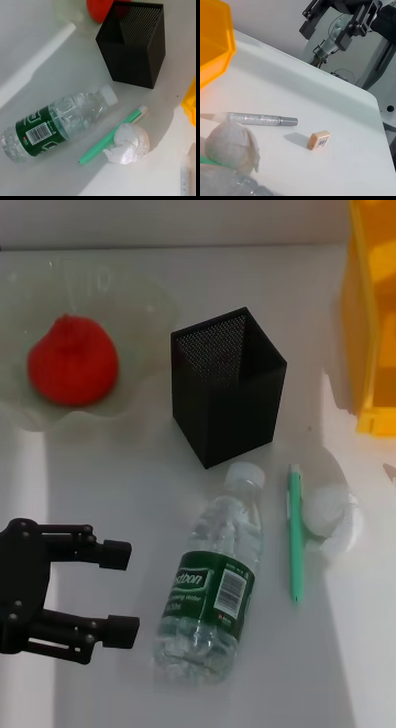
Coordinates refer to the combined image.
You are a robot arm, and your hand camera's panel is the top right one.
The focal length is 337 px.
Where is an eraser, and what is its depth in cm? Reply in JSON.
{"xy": [319, 139], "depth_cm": 46.3}
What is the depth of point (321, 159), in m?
0.455
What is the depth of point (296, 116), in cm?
53.8
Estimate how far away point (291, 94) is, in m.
0.606
